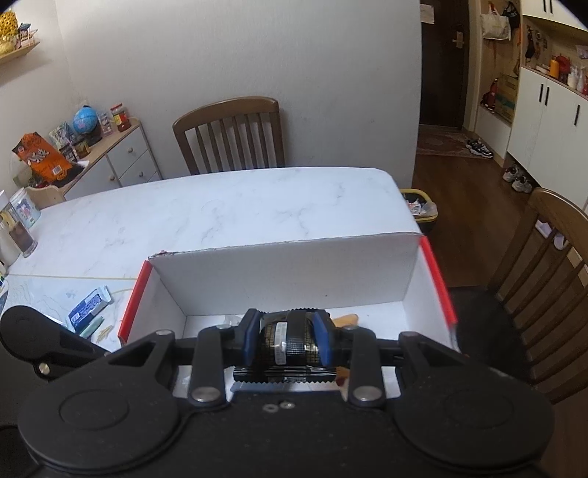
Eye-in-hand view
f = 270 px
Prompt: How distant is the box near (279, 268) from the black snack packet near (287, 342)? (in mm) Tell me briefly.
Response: ~160 millimetres

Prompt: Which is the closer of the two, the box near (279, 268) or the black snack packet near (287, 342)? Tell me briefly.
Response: The black snack packet sits closer.

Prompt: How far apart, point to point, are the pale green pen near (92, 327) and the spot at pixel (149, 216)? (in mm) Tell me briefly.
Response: approx 263 millimetres

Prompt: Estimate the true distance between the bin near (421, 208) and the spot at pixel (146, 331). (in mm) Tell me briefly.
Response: Roughly 1189 millimetres in a straight line.

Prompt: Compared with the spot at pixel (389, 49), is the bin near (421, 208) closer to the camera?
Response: Nope

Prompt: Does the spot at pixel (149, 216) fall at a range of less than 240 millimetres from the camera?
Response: Nope

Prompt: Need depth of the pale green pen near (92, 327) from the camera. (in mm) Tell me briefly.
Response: I'd say 325 millimetres.

